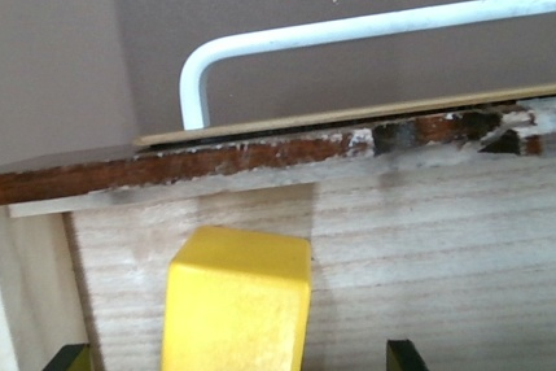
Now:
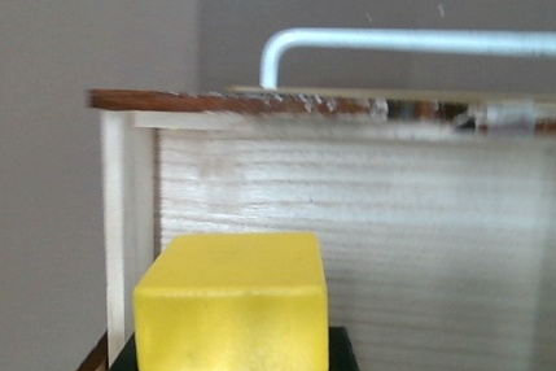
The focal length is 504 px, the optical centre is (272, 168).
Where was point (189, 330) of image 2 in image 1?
out of view
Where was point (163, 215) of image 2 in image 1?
[98, 317]
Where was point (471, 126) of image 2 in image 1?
[511, 142]
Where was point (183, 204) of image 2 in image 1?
[120, 298]
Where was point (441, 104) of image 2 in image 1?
[456, 114]
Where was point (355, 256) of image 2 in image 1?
[367, 331]
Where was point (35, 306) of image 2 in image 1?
out of view
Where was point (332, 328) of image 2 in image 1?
on the gripper
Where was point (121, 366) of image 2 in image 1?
on the gripper
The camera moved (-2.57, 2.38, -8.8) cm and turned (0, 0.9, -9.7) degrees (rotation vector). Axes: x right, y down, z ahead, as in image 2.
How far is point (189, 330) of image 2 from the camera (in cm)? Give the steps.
Match in image 1: out of view, so can't triangulate
Depth ≈ 12.7 cm
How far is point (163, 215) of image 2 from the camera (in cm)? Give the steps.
Match in image 1: (98, 317)
Lens distortion: small
Corrected for the turn = (98, 317) rotated by (0, -0.9, 9.7) degrees = (66, 286)
Parallax in x = 66 - 163 = -97 px
Pixels from centre = 66 - 272 = -206 px
Depth = (focal length * move right - pixels from centre * move ahead) / parallax = (504 * (-2.57) - (-206) * (-8.8)) / (-97) = (-1295.28 - 1812.8) / (-97) = -3108.08 / (-97) = 32.0 cm
